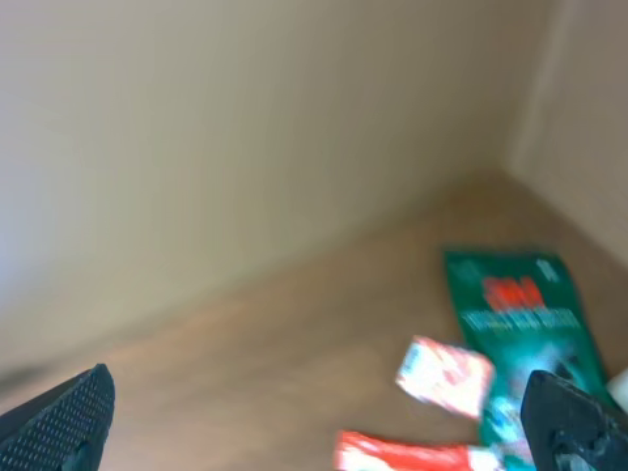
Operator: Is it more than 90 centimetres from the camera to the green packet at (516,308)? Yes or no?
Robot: No
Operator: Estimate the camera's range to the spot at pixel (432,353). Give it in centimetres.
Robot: Around 42.7 centimetres.
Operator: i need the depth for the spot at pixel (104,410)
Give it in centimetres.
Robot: 9.2 centimetres.
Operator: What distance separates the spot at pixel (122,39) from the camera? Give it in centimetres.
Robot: Maybe 29.5 centimetres.
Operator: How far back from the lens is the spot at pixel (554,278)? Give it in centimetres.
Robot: I'd estimate 49.2 centimetres.
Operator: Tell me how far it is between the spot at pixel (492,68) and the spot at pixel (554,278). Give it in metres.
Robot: Approximately 0.254 metres.
